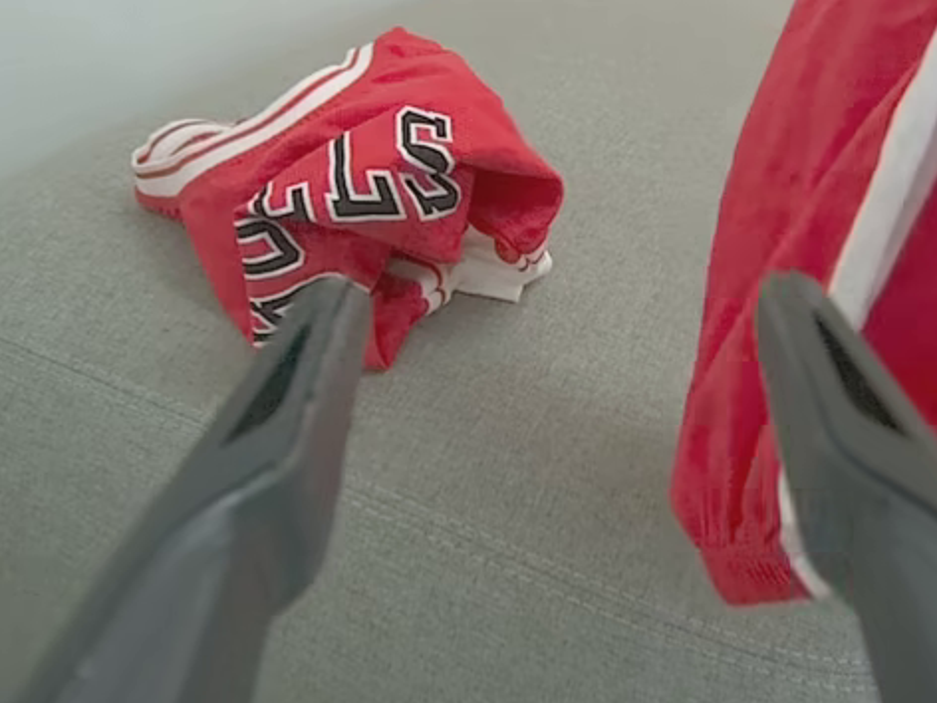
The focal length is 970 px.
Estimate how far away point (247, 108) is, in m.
0.580
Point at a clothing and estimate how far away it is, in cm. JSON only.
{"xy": [382, 183], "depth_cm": 36.3}
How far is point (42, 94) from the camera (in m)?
0.666
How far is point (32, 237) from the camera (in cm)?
46.5
